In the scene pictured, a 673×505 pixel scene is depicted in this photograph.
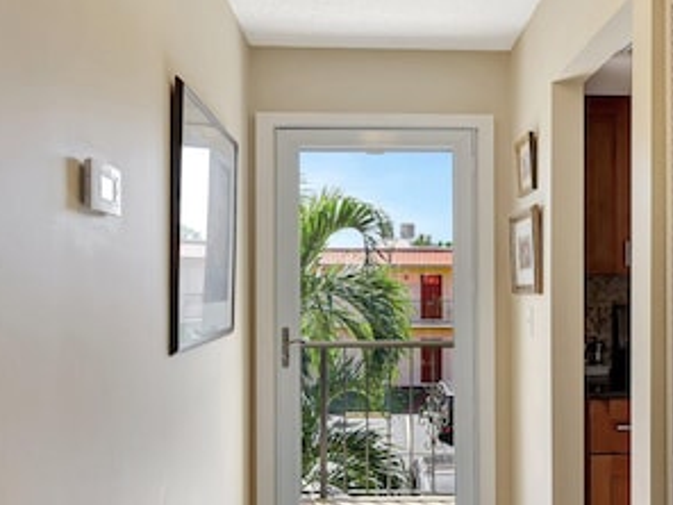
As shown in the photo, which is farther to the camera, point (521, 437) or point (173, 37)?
point (521, 437)

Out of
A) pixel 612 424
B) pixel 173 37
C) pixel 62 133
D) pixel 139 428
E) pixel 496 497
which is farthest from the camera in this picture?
pixel 496 497

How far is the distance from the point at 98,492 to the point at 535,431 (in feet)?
6.34

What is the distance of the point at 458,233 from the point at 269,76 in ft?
3.72

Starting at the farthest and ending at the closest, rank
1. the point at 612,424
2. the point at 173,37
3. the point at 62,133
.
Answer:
the point at 612,424 → the point at 173,37 → the point at 62,133

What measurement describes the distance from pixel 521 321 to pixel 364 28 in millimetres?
1450

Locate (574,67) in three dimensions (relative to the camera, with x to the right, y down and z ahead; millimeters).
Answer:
(817, -632, 2498)

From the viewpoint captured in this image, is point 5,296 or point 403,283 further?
point 403,283

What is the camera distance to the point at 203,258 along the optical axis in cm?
241

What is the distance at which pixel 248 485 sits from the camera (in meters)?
3.37

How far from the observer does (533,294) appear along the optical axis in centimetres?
291

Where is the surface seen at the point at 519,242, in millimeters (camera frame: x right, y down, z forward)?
(789, -42, 3115)

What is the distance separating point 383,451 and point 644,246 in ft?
6.60

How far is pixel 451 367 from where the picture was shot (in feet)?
11.2

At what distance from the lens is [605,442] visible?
274 cm

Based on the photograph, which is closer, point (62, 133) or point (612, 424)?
point (62, 133)

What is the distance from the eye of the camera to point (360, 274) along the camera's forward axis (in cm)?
343

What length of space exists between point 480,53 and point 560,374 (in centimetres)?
161

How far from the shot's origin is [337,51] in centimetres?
346

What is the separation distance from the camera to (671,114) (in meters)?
1.70

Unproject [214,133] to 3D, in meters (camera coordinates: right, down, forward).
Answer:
(-0.41, -0.41, 2.59)

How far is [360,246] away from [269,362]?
2.22 feet

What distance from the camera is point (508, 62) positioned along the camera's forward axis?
3.45 m
